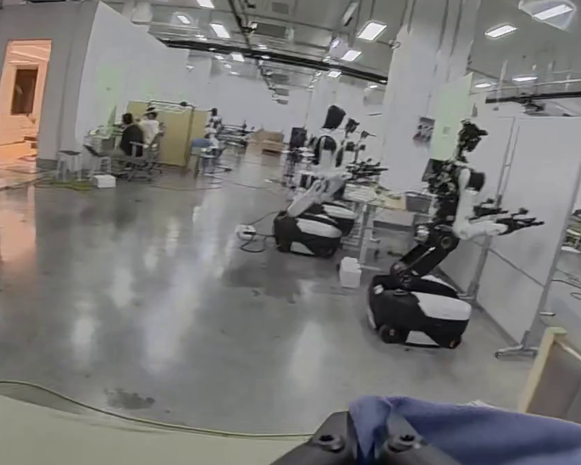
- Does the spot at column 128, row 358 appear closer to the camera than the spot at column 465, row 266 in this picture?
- yes
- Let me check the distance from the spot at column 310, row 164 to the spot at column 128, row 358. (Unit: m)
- 2.84m
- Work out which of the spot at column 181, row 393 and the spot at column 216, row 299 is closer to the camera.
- the spot at column 181, row 393
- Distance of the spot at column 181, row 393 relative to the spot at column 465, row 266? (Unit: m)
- 2.91m
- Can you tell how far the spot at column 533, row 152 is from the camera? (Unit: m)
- 2.62m
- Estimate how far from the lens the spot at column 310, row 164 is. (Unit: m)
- 4.16m
